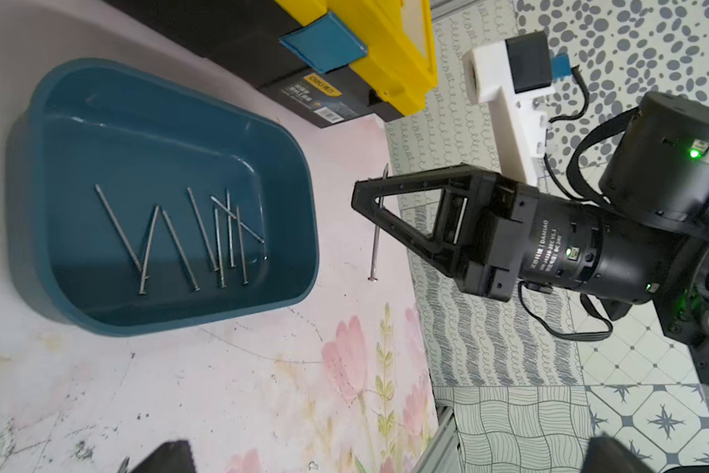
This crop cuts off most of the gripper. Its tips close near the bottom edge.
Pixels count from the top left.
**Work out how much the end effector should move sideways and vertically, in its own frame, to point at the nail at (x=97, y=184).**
8.4 in to the left; 0.9 in down

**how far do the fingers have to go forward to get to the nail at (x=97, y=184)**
8.9 in

